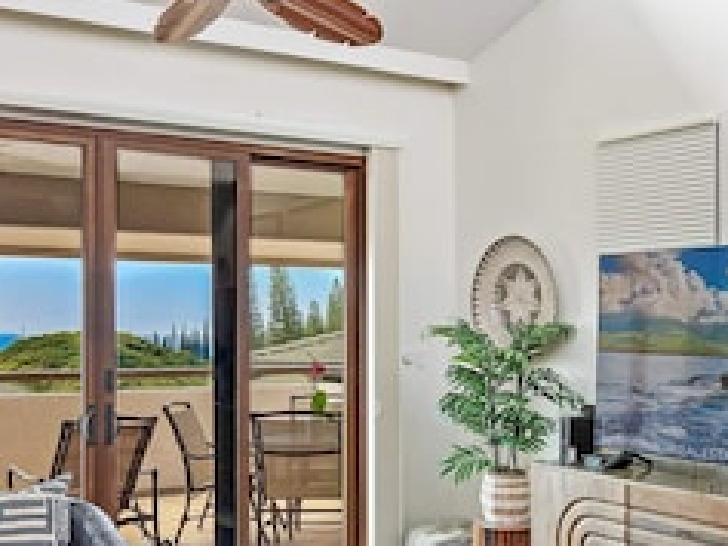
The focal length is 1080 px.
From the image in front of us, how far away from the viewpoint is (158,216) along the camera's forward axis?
217 inches

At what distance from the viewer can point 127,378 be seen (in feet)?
17.7

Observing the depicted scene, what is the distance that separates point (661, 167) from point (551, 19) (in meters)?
1.12

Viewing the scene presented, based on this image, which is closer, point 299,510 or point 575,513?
point 575,513

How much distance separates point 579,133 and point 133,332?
7.97 feet

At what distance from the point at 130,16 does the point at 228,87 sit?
0.63 meters

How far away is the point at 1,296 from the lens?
5.08m

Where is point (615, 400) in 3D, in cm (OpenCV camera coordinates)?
(110, 55, 465)

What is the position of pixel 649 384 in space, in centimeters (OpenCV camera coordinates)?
(120, 47, 447)

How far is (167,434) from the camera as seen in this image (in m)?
5.56

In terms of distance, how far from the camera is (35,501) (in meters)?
4.15

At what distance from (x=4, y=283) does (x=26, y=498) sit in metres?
1.30

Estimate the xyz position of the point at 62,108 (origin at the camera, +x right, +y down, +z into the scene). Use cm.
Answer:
(-139, -76, 508)

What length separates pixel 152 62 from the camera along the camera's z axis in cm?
535

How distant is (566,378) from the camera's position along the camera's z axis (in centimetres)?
543

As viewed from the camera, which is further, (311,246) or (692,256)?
(311,246)

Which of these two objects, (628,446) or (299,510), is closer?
(628,446)

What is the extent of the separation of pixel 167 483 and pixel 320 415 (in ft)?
3.04

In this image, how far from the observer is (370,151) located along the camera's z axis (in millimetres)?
5950

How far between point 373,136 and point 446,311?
1111 millimetres

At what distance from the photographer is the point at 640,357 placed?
4518 millimetres
